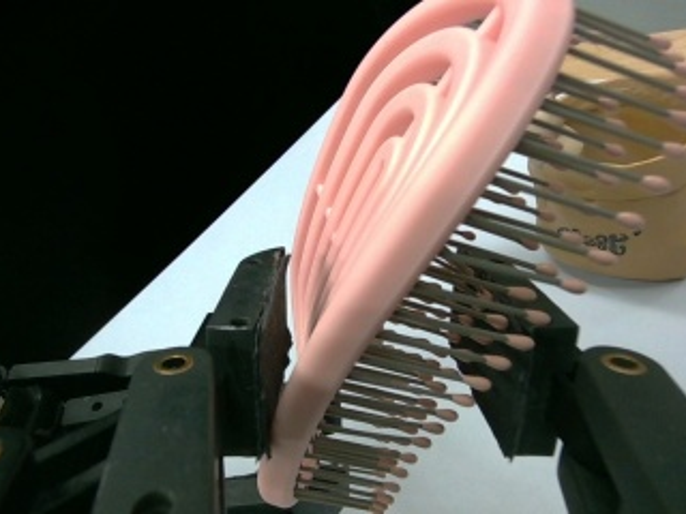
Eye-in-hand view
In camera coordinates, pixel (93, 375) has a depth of 15.6 centimetres.
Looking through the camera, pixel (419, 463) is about 22.8 centimetres away.
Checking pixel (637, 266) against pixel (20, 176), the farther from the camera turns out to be pixel (20, 176).
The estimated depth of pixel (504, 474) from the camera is 20.6 centimetres.
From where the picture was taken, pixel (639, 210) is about 20.2 centimetres away.
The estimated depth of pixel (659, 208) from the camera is 19.9 centimetres.
